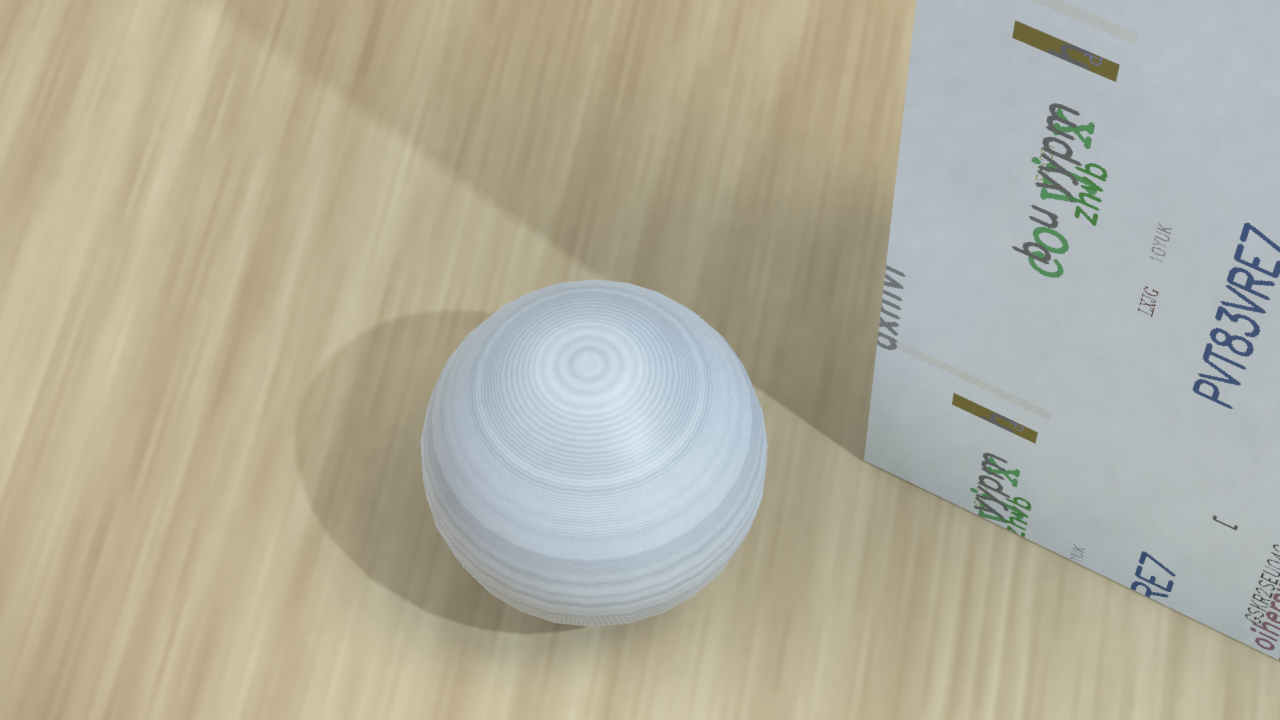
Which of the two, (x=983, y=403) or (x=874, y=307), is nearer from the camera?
(x=983, y=403)

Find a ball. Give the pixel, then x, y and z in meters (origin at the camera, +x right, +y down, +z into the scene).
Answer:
(594, 453), at (-0.007, 0.014, 0.416)

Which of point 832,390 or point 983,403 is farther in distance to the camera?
point 832,390

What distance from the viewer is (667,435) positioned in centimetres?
41.9

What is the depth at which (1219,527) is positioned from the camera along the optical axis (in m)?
0.431

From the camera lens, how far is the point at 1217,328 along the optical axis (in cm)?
38.9

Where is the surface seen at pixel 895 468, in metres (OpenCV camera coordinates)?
(0.044, 0.019, 0.471)

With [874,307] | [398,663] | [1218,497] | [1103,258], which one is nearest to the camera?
[1103,258]

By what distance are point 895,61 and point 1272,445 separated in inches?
5.64

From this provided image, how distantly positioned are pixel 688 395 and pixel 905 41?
0.422 feet

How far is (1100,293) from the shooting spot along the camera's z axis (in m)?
0.397

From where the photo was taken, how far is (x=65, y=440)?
48.1 cm

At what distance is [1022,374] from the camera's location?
1.397ft

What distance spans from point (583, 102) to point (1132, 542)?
0.458 ft

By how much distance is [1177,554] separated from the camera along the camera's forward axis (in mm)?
444

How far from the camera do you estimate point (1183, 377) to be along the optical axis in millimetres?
403

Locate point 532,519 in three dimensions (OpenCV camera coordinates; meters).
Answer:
(-0.017, 0.025, 0.420)

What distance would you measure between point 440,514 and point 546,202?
0.091 meters
